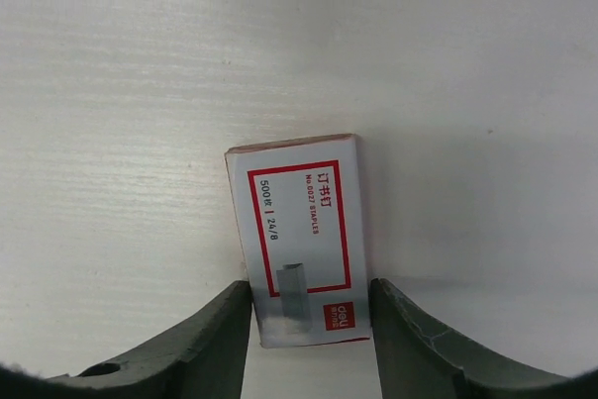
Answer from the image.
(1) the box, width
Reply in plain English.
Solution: The true width of the box is 3.8 cm.
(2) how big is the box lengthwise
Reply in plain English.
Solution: The object referred to as the box is roughly 6.9 cm long.
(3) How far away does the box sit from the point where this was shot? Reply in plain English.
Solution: The box sits 12.9 cm from the camera.
